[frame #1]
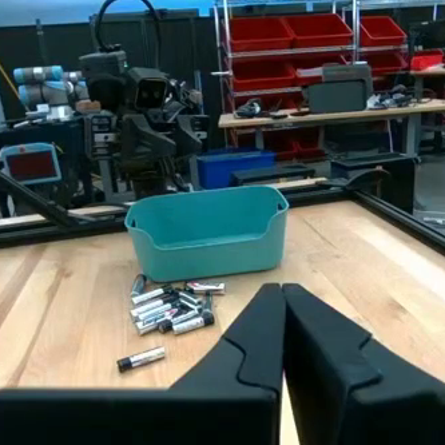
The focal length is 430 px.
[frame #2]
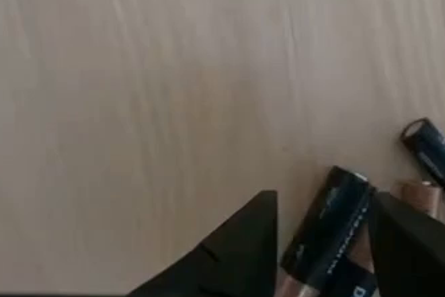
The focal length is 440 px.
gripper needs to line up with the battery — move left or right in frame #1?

Left.

